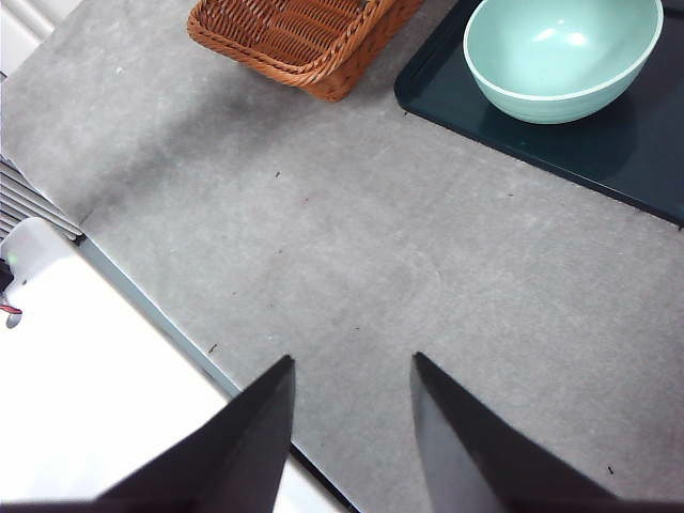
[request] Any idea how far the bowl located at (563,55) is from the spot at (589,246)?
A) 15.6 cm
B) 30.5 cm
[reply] A
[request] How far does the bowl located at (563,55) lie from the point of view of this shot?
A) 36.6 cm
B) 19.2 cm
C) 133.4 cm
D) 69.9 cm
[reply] A
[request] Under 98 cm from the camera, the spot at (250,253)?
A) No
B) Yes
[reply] B
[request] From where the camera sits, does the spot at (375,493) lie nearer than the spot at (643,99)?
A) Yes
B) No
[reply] A
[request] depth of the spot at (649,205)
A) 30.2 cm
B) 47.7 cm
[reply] A
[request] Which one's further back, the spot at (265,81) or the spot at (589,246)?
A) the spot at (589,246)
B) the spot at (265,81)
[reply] B
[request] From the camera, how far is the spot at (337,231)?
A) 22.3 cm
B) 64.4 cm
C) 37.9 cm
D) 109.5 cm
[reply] C
